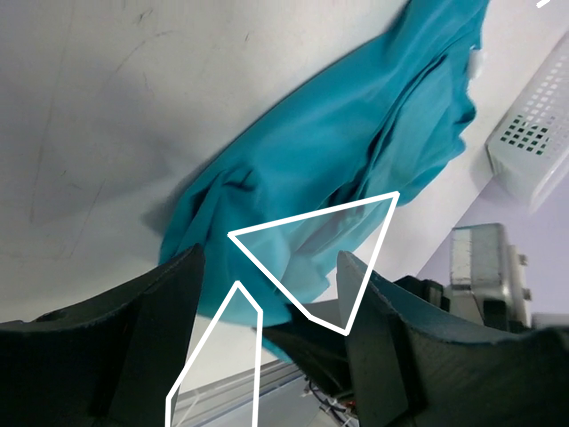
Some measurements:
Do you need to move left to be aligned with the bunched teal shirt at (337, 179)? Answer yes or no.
No.
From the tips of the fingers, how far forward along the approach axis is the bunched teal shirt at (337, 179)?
109 millimetres.
